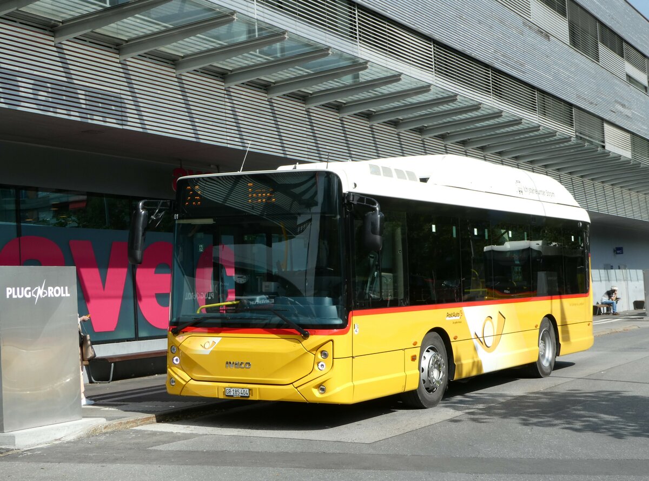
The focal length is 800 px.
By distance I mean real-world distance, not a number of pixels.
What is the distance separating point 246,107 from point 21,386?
26.6 ft

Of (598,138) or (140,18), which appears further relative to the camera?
(598,138)

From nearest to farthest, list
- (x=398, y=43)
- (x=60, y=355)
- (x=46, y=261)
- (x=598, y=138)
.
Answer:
(x=60, y=355) < (x=46, y=261) < (x=398, y=43) < (x=598, y=138)

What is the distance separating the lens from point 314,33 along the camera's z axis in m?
16.2

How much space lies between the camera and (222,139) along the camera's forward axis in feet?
47.2

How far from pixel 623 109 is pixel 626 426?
29.0 metres

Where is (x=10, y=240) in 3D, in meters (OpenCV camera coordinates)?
(-5.28, 0.00, 13.41)

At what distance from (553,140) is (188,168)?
11601 millimetres

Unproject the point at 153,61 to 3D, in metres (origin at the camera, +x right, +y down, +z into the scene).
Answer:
(-2.89, -3.03, 13.46)

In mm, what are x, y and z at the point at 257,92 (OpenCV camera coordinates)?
(-1315, -2900, 15570)

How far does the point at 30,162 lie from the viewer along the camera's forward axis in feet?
45.1

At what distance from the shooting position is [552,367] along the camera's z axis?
13906 mm

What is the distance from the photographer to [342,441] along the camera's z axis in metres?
8.23

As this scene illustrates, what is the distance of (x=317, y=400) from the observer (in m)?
8.61

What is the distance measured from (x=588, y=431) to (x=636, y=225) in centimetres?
3412

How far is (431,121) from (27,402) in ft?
43.0

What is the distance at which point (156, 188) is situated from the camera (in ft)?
53.2

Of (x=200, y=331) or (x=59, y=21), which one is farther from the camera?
(x=59, y=21)

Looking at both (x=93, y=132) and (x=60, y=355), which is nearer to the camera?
(x=60, y=355)

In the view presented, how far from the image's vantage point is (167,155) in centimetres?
1563

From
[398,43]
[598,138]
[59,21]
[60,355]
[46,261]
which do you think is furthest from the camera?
[598,138]

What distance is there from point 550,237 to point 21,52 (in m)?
9.01

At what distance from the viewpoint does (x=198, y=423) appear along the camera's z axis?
384 inches
